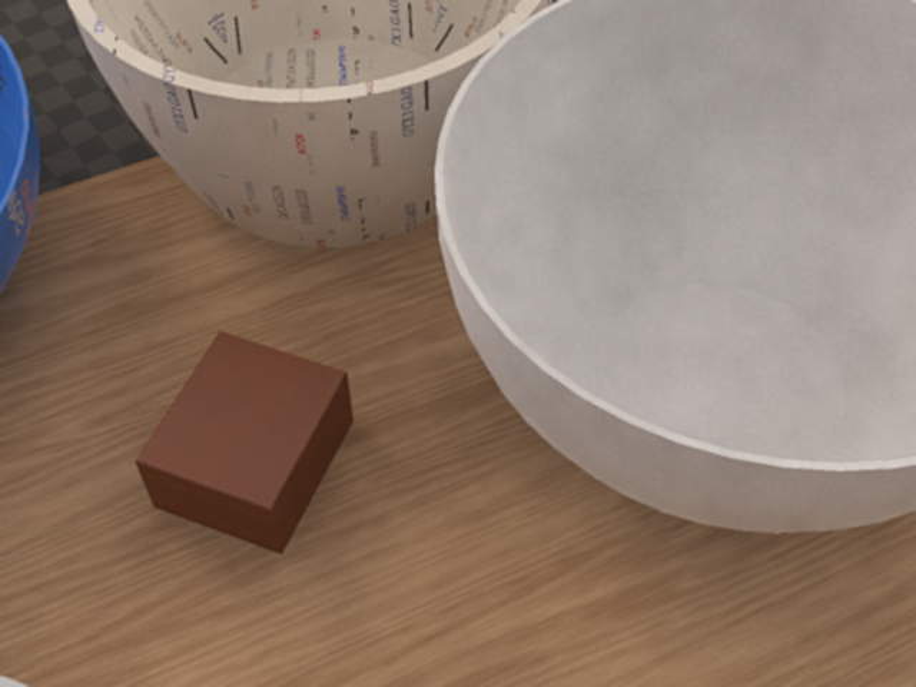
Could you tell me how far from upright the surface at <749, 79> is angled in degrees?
18 degrees.
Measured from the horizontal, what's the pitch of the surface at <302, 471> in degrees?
90 degrees.
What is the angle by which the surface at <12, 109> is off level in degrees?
65 degrees.
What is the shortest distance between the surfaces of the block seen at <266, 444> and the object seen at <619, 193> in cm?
3.5 cm.
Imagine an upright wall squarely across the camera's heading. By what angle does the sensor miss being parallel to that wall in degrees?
53 degrees.
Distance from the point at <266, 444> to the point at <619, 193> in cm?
11.3 cm.
